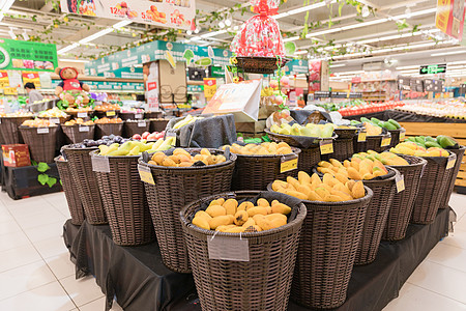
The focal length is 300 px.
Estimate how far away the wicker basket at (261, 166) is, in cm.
160.8
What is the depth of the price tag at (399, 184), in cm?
157.8
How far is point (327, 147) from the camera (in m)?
1.875
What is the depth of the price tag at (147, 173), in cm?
133.4
